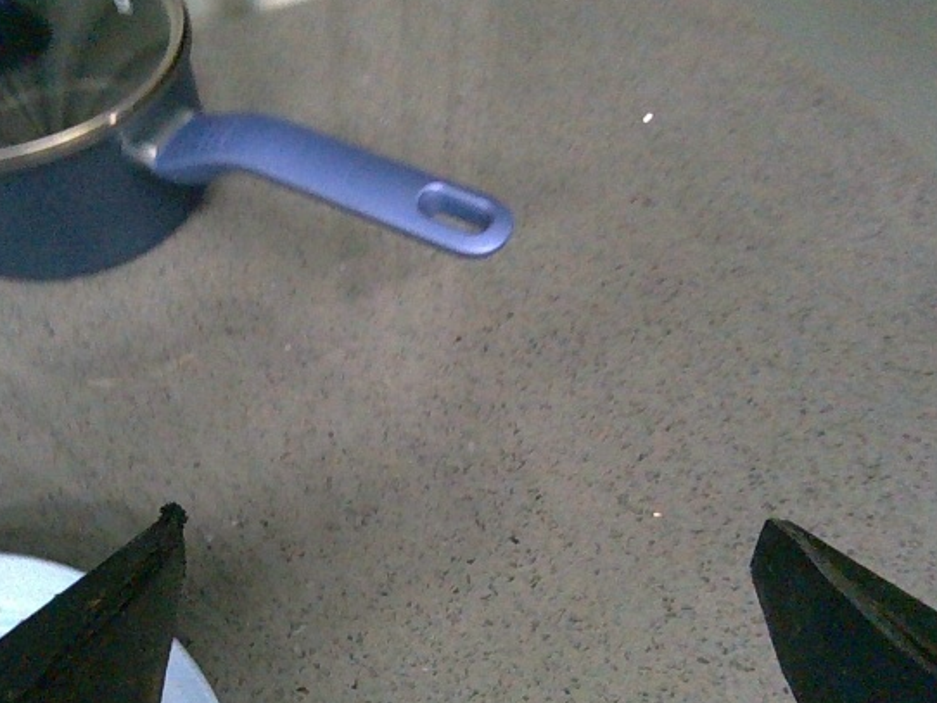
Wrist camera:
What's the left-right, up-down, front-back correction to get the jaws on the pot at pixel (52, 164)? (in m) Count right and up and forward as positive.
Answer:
[-0.151, 0.009, 0.208]
